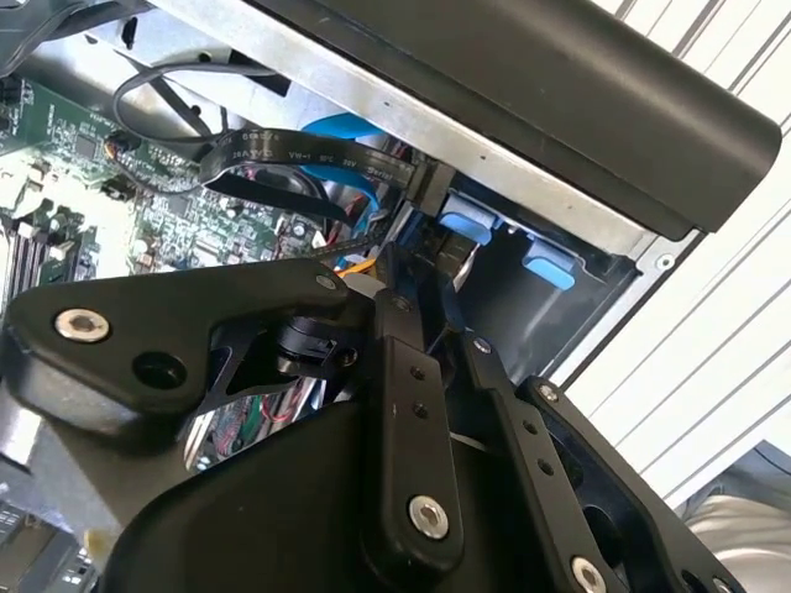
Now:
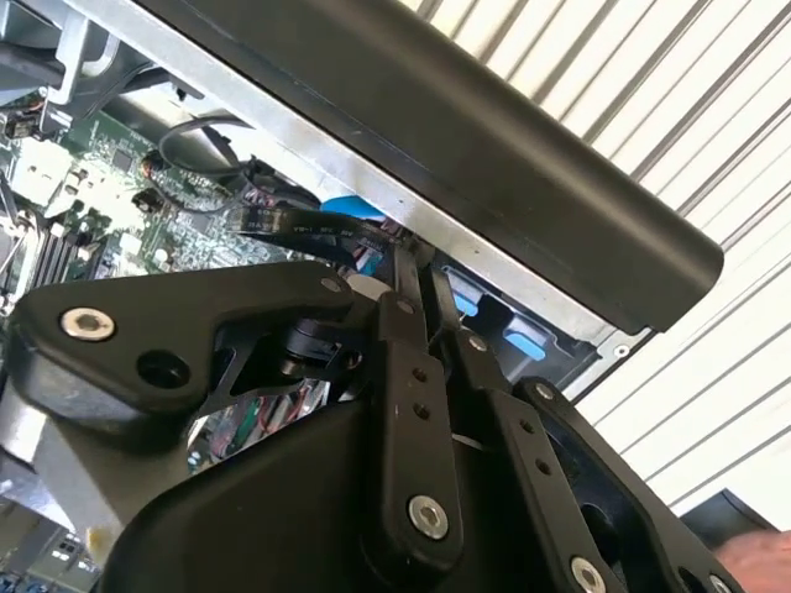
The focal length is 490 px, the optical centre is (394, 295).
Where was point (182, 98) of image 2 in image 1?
[129, 44]
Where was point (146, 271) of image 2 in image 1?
[128, 267]
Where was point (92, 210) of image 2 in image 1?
[61, 208]
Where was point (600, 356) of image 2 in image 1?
[640, 272]
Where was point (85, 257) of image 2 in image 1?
[59, 257]
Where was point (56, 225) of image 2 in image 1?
[22, 225]
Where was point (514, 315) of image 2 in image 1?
[534, 241]
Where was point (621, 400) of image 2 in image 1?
[648, 353]
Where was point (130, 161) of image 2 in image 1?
[94, 146]
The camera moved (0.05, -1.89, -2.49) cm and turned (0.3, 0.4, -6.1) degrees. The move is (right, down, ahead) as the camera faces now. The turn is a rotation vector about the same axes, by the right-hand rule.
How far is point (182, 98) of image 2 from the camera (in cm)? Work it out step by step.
Match in image 1: (129, 44)
Lens distortion: small
With the camera's turn undone = (129, 44) rotated by (-0.3, -0.4, 6.1) degrees = (153, 19)
Disparity in y = 19 - 98 = -79 px
Pixels from centre = 19 - 295 = -276 px
Depth = (focal length × move down - pixels from centre × move ahead) / disparity = (490 × (-1.89) - (-276) × (-2.49)) / (-79) = (-926.1 - 687.24) / (-79) = -1613.34 / (-79) = 20.4 cm
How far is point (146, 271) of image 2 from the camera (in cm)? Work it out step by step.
Match in image 1: (128, 267)
Lens distortion: small
With the camera's turn undone = (128, 267) rotated by (-0.3, -0.4, 6.1) degrees = (128, 241)
Disparity in y = 241 - 271 = -30 px
Pixels from centre = 241 - 295 = -54 px
Depth = (focal length × move down - pixels from centre × move ahead) / disparity = (490 × (-1.89) - (-54) × (-2.49)) / (-30) = (-926.1 - 134.46) / (-30) = -1060.56 / (-30) = 35.4 cm
